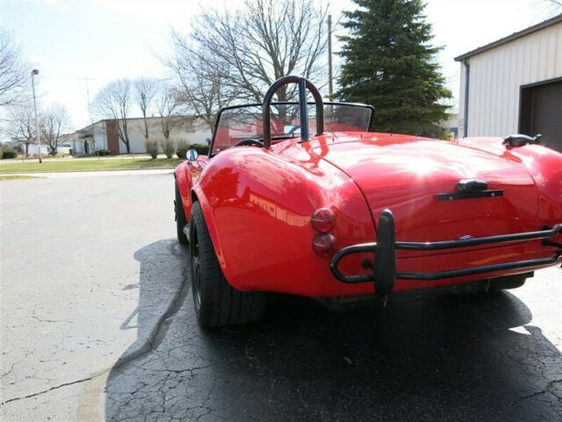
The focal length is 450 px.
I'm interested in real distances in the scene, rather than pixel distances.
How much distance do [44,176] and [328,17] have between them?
16307 mm

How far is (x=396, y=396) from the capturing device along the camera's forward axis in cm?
208

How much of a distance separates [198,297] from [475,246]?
5.89ft

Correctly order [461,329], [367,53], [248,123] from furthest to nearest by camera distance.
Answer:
[367,53], [248,123], [461,329]

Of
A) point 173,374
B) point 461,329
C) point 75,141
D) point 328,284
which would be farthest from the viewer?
point 75,141

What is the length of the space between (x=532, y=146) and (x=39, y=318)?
344 cm

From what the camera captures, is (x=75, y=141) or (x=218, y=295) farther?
(x=75, y=141)

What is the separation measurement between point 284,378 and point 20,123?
229ft

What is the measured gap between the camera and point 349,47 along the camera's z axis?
1959 centimetres

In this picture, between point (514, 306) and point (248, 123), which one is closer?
point (514, 306)

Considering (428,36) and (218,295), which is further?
(428,36)

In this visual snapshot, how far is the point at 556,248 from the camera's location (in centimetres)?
224

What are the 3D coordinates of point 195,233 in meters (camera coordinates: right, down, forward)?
(-0.59, 0.16, 3.09)

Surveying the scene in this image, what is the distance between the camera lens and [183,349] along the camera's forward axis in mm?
2639

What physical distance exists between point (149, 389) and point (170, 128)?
102 feet

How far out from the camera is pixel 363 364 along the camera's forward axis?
7.82ft

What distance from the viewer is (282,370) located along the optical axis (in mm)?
2355

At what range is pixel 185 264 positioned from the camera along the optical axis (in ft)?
15.0

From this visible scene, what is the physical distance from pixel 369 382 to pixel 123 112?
6772cm

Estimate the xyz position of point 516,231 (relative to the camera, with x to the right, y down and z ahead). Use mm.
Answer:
(1124, 96, 2148)

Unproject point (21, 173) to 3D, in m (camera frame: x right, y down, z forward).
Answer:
(-14.06, -2.05, 24.41)

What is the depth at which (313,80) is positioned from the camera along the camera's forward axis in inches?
982

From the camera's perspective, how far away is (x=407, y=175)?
211 cm
